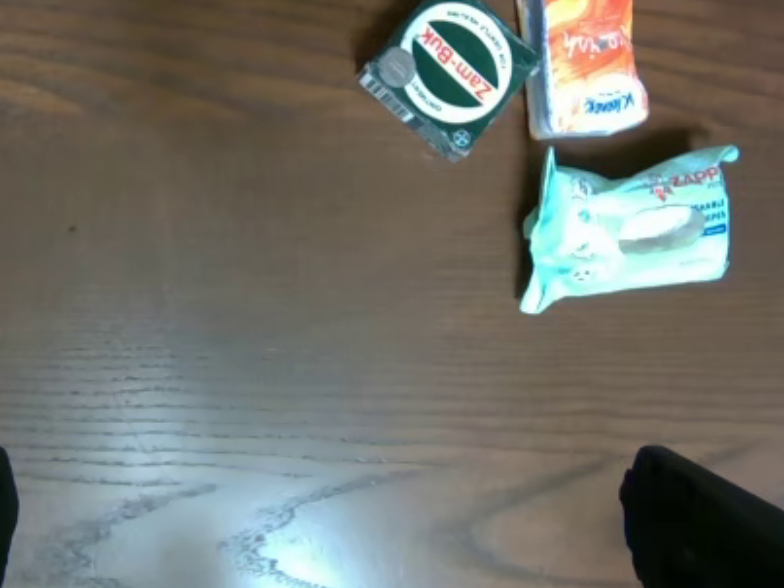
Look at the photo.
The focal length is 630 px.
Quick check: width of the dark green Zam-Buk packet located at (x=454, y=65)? 0.062 meters
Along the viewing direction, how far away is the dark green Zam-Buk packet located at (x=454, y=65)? 0.297 meters
